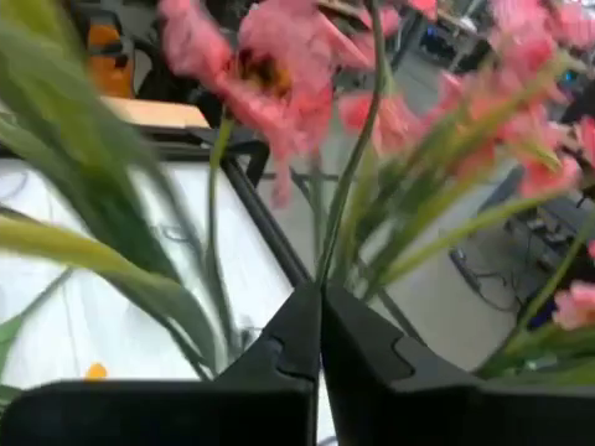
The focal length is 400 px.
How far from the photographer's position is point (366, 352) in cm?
6.7

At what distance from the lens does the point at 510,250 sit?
283.5cm

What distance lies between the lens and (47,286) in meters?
0.370

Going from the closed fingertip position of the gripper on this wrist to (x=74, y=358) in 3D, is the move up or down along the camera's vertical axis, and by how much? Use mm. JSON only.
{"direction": "down", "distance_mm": 97}

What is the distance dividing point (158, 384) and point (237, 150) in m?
0.628

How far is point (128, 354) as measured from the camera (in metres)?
0.354

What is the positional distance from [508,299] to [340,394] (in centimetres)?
264.2

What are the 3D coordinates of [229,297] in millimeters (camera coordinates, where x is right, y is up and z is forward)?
(-77, -85, 449)

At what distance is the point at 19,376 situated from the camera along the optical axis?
12.01 inches

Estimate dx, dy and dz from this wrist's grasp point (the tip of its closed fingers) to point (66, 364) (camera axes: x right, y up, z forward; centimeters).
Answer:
(-20.0, -10.0, 21.6)

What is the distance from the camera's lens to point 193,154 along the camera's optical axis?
611 mm

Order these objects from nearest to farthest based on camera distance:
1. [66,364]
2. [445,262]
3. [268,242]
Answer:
[66,364] → [268,242] → [445,262]

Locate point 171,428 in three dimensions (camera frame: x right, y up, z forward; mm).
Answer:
(-11, -18, 35)

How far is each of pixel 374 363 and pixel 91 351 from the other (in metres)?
0.351

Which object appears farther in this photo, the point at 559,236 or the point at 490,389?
the point at 559,236

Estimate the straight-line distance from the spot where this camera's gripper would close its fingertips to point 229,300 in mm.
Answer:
353

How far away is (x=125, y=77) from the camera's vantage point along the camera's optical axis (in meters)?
1.867

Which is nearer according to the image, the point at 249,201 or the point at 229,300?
the point at 229,300

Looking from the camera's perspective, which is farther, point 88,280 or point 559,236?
point 559,236

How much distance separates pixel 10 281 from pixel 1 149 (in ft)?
0.645

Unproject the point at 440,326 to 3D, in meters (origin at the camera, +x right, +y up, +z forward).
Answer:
(0.684, -0.496, 1.940)

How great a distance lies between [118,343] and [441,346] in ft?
5.738

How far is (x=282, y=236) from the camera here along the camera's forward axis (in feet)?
1.781

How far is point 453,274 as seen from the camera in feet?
7.665

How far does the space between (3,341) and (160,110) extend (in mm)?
473

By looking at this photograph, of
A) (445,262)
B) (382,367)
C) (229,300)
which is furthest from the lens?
(445,262)

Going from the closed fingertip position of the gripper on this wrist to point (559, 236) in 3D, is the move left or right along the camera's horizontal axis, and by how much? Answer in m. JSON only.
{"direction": "right", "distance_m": 1.667}
